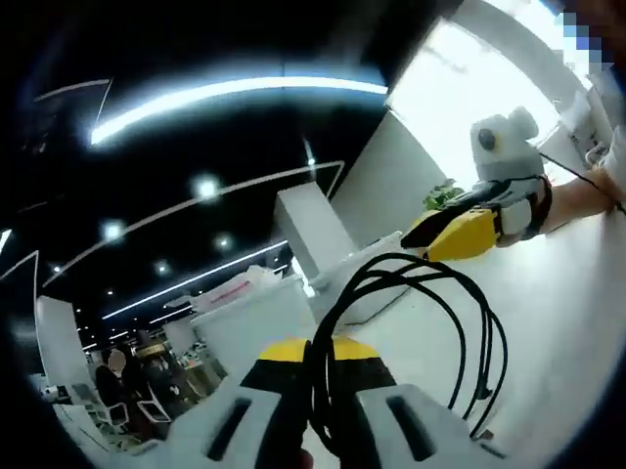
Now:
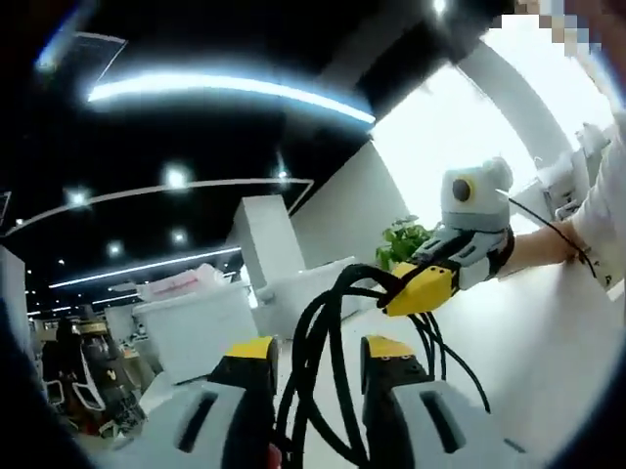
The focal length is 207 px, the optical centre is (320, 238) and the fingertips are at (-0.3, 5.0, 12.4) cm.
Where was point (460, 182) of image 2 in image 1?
[484, 131]
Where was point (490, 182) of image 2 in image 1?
[515, 129]
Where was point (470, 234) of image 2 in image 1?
[507, 184]
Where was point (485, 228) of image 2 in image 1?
[520, 174]
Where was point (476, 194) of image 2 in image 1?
[503, 140]
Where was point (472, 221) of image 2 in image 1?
[506, 169]
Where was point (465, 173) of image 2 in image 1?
[487, 122]
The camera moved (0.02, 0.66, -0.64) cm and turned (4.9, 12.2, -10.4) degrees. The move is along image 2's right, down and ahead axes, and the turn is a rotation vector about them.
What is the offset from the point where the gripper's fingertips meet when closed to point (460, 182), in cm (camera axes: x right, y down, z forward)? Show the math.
In image 1: (484, 131)
Lens distortion: too large to triangulate
Depth by eye ≈ 16.6 cm
Right of the camera ≈ 14.0 cm
Down from the camera ≈ -5.6 cm
From the fingertips = (right, down, depth) − fingertips = (14.0, -5.6, 16.6) − (-0.3, 5.0, 12.4) = (14.3, -10.6, 4.2) cm
Between the fingers? no
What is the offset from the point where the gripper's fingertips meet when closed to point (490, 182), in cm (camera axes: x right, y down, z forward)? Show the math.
In image 1: (515, 129)
Lens distortion: too large to triangulate
Depth by eye ≈ 14.4 cm
Right of the camera ≈ 16.6 cm
Down from the camera ≈ -5.4 cm
From the fingertips = (right, down, depth) − fingertips = (16.6, -5.4, 14.4) − (-0.3, 5.0, 12.4) = (16.9, -10.4, 2.0) cm
Between the fingers? no
